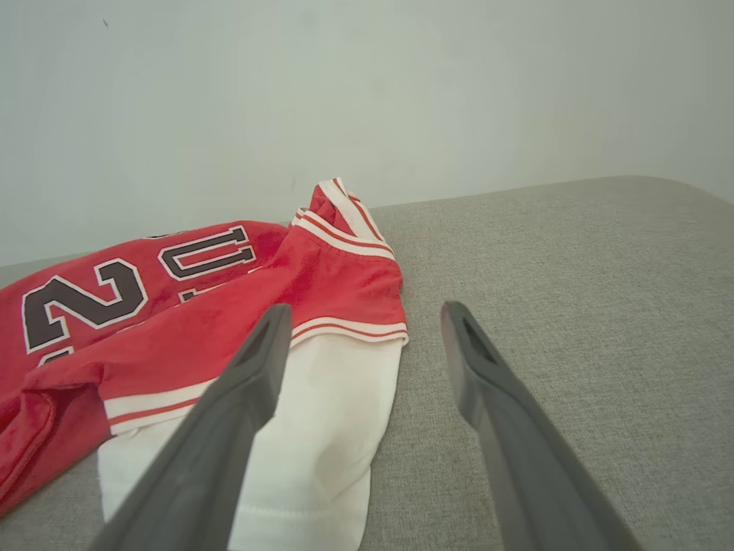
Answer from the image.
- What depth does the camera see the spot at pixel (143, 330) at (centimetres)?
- about 21.3 centimetres
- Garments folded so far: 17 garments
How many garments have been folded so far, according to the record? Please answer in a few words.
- 17 garments
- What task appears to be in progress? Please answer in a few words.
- Handling or folding clothing
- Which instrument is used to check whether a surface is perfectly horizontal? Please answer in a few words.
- A spirit level
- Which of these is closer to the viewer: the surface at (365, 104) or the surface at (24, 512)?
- the surface at (24, 512)
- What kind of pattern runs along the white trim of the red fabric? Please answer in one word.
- Stripes
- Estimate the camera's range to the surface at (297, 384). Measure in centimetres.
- about 18.5 centimetres
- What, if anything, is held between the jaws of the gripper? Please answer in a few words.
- Nothing; the jaws are open
